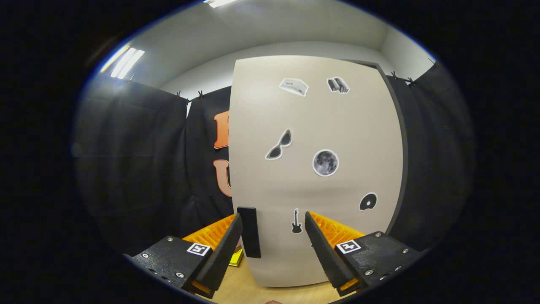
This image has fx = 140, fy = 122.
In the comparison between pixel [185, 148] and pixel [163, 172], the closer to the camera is pixel [163, 172].
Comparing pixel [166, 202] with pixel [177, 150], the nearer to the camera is pixel [166, 202].
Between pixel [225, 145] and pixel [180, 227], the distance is 29.7 inches.
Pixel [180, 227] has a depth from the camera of 27.1 inches.
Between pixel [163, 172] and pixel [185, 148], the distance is 11.5 inches.
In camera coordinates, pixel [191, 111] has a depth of 36.5 inches.
